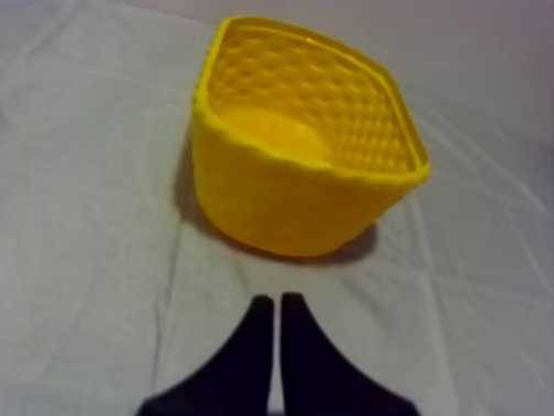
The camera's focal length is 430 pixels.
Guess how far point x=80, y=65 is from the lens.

roughly 0.427 meters

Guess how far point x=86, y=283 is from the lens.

roughly 0.268 meters

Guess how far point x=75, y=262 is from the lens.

roughly 0.276 meters

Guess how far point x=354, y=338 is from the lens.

roughly 0.308 meters

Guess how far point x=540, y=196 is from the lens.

roughly 0.566 meters

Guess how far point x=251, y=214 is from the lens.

roughly 0.295 meters

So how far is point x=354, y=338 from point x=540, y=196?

roughly 0.444 meters

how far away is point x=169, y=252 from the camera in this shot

roughly 0.308 meters

